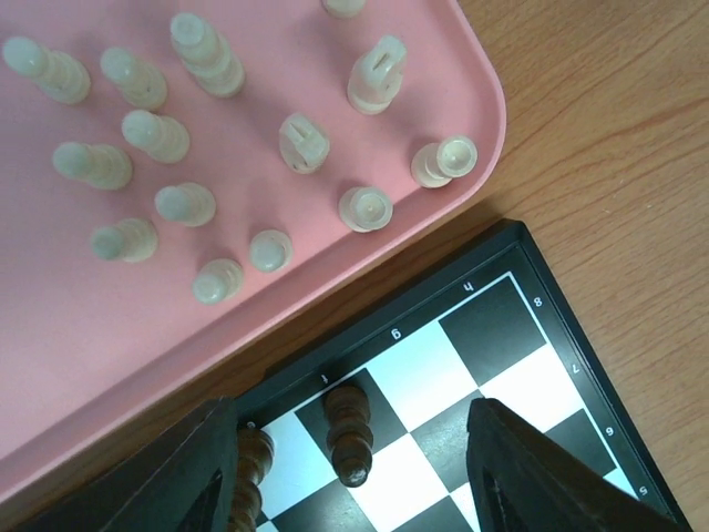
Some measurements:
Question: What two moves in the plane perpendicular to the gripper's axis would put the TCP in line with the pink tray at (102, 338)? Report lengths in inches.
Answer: Shift 3.8 inches left and 0.9 inches down.

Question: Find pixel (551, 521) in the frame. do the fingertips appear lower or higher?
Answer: The fingertips are higher in the frame.

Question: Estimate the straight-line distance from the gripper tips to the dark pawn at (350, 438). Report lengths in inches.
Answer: It's 1.5 inches.

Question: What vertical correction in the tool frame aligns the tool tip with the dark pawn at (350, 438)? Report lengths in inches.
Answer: The gripper should go 1.2 inches down.

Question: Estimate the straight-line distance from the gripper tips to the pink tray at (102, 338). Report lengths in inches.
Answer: It's 4.7 inches.

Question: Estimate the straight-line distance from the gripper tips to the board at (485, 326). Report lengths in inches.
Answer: It's 3.3 inches.

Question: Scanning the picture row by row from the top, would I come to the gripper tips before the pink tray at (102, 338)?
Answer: No.

